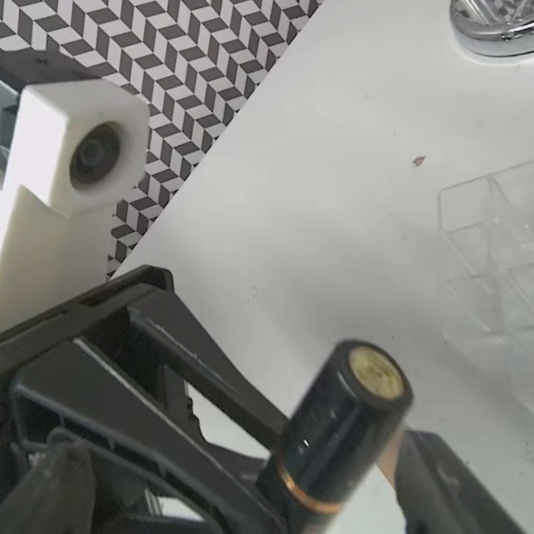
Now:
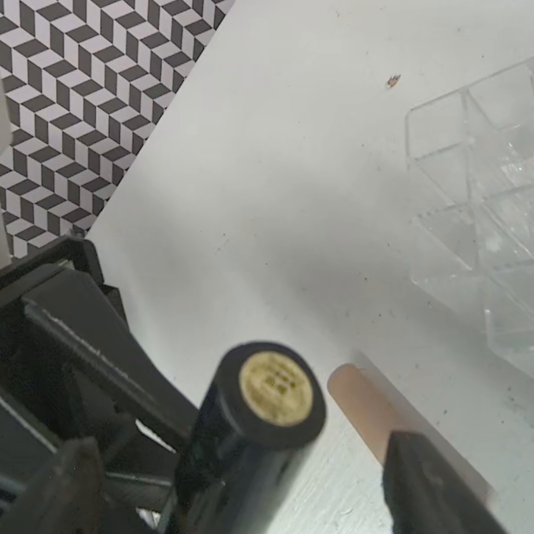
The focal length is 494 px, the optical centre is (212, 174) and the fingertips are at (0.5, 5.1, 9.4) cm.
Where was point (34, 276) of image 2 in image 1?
[131, 292]
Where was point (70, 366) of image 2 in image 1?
[164, 367]
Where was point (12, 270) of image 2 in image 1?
[108, 287]
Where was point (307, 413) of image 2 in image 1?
[400, 393]
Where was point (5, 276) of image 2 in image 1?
[104, 291]
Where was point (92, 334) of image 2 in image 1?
[188, 341]
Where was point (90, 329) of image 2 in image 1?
[185, 338]
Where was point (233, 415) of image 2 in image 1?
[349, 384]
